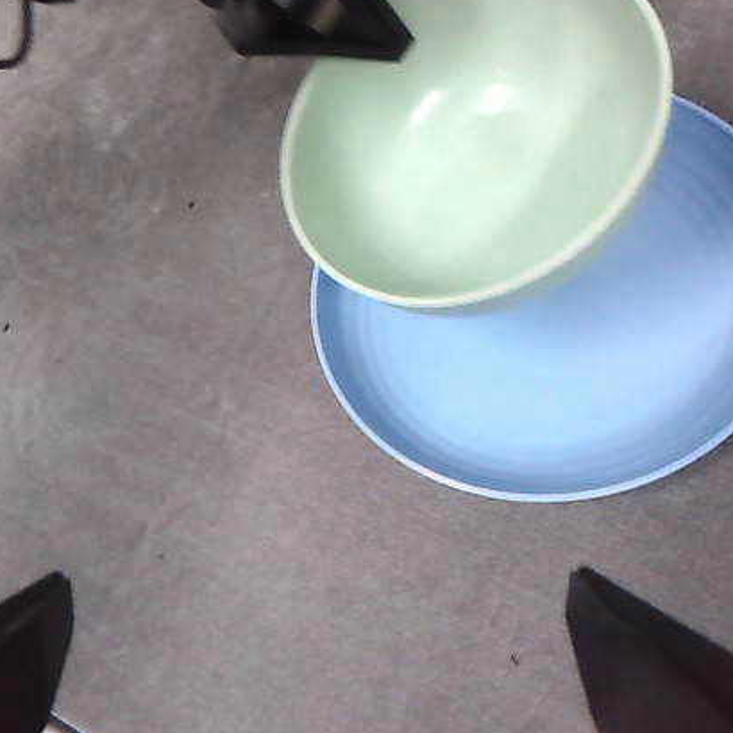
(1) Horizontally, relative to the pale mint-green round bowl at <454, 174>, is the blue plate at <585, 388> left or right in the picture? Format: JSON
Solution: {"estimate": "right"}
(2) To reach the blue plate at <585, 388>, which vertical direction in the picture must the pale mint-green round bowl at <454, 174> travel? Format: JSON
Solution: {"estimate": "down"}
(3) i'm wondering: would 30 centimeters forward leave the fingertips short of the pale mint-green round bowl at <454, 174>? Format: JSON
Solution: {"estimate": false}
